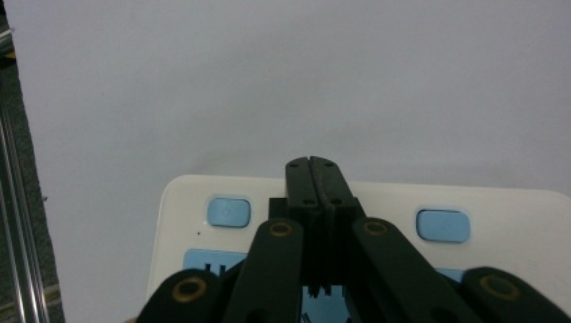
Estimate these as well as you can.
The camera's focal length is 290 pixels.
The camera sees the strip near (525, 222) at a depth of 0.110 metres.
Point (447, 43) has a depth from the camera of 0.160 metres.
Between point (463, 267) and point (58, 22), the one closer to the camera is point (463, 267).
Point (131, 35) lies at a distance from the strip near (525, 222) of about 0.232 metres.
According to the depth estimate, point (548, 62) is 0.150 metres from the camera.
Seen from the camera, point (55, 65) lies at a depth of 0.191 metres.
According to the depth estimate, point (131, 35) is 0.188 metres from the camera.
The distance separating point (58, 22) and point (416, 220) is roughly 0.252 metres.
